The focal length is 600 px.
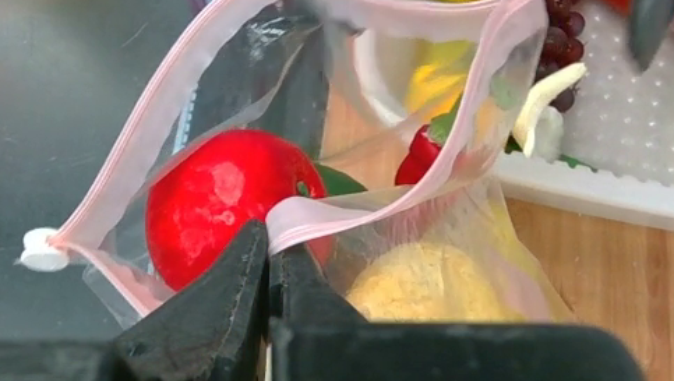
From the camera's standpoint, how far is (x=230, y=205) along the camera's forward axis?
0.22m

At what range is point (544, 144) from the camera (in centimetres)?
43.4

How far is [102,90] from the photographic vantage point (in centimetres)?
58.1

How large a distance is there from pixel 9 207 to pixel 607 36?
0.57 m

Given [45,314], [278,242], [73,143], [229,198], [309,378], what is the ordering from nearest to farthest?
[309,378], [278,242], [229,198], [45,314], [73,143]

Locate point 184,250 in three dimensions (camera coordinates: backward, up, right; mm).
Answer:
(-221, -22, -57)

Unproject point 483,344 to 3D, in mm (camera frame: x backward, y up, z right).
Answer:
(-35, -9, 8)

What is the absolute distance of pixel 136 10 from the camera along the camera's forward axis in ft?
1.98

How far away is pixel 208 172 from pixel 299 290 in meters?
0.14

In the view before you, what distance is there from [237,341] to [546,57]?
1.419 ft

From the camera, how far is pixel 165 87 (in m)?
0.21

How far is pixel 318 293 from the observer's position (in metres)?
0.10

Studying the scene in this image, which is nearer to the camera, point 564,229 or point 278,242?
point 278,242

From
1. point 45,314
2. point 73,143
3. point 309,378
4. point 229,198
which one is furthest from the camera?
point 73,143

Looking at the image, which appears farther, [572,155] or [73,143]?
[73,143]

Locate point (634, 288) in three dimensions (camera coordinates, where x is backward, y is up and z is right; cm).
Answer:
(-45.7, -7.2, 21.8)

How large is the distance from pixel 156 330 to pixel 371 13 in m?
0.15

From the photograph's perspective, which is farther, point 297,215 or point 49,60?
point 49,60

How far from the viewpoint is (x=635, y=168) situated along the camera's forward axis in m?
0.48

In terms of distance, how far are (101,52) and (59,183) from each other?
5.63 inches

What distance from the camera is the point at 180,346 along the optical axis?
0.08 meters

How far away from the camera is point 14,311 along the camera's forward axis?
1.728ft

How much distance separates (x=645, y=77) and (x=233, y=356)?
0.51m
